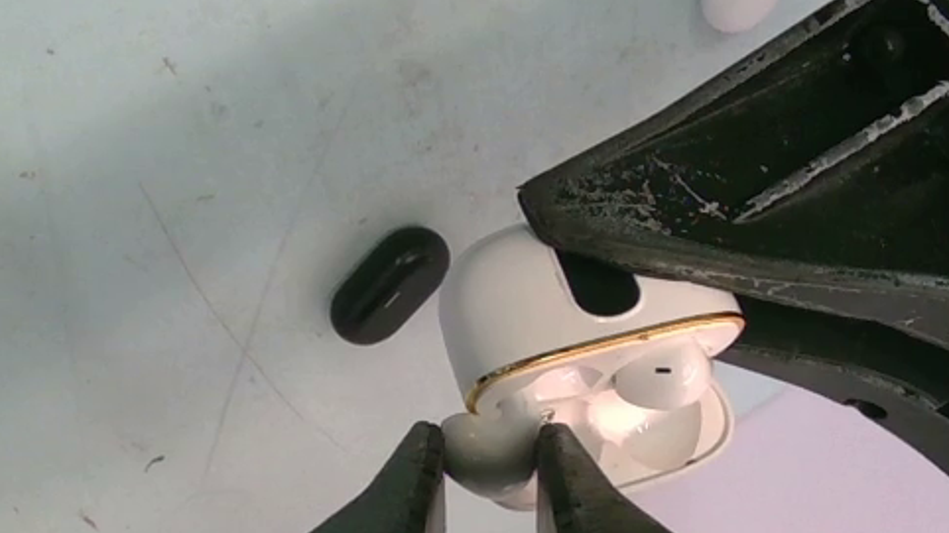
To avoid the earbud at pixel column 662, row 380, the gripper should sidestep left.
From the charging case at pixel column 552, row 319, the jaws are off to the left as seen in the photo.
